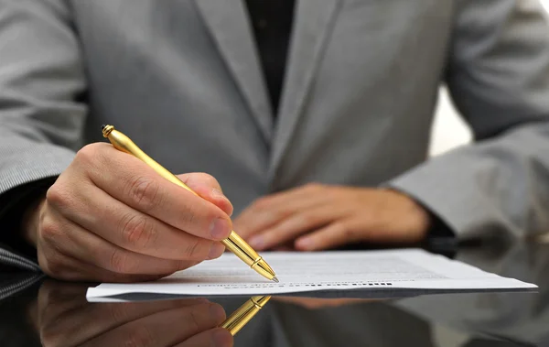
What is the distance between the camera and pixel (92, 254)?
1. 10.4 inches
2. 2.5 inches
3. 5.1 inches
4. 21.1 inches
4.
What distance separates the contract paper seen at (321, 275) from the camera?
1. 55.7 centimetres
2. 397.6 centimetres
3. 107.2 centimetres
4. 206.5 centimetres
1.
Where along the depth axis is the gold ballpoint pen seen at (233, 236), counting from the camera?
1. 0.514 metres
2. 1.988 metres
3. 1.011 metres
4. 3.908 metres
1.
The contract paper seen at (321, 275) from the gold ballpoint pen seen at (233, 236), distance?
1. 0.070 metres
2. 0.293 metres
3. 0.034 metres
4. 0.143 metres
1.
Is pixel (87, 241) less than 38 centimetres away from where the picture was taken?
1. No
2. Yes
1.
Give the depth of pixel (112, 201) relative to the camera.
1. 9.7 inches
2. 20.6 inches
2.
